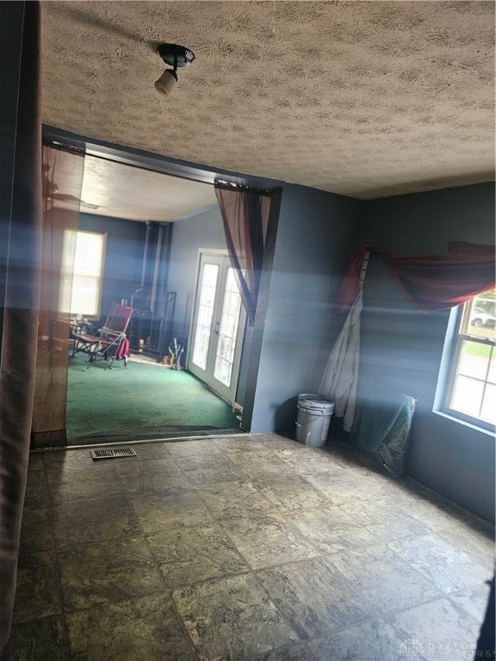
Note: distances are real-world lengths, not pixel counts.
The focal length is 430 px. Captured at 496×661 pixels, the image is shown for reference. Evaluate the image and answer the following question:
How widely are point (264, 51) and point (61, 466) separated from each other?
9.90ft

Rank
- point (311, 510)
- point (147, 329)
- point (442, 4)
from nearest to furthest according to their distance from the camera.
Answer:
point (442, 4) → point (311, 510) → point (147, 329)

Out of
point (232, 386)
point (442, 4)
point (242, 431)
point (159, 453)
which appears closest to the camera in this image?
point (442, 4)

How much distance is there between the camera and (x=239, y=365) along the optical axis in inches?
213

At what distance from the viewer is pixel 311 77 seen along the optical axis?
1973 millimetres

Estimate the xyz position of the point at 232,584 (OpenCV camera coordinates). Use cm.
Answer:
(-8, 133, 224)

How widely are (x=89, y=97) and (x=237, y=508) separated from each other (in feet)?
9.12

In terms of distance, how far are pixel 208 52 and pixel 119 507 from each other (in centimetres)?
263

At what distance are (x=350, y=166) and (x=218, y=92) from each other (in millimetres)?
1448

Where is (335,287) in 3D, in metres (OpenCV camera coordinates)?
(0.93, -0.46, 4.55)

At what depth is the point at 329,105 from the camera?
7.38 feet

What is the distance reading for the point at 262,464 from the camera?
3.70 m

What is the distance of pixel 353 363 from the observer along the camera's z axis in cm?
428

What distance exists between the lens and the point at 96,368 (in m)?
6.58

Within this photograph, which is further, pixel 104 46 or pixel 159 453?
pixel 159 453

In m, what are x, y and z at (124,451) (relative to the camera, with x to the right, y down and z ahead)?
(-1.04, 1.02, 3.60)

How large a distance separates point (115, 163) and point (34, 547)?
3530mm

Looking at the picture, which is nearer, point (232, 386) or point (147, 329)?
point (232, 386)

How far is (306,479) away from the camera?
351 centimetres

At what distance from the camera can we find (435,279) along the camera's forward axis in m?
3.48

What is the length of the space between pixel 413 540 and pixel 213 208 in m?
4.96

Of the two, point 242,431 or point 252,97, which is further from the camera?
point 242,431

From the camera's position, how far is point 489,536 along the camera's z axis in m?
2.94
